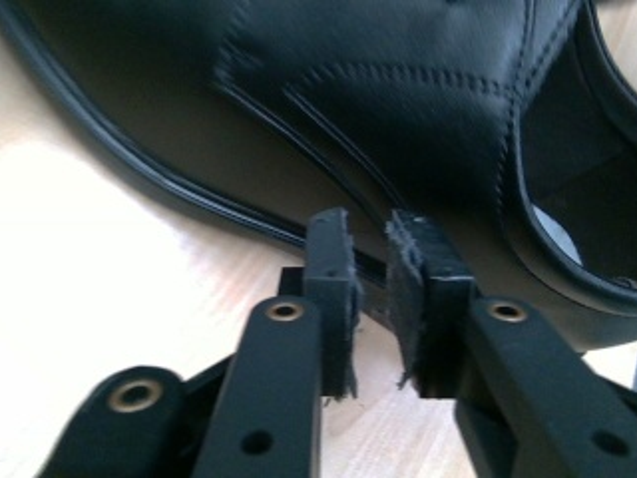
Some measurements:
how far is the shoe seen at (421, 110) from the spot at (419, 150) in real life
(in cm) Answer in a sentence. They're about 0.9 cm apart.
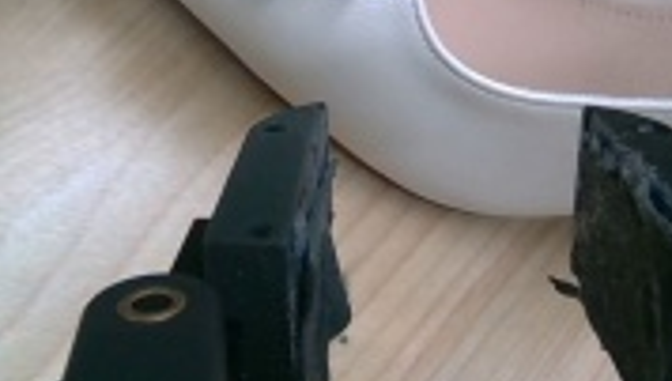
how far is the spot at (345, 84) from the spot at (500, 156) in real life
(in cm) Answer in a sentence. They're about 3.3 cm apart.
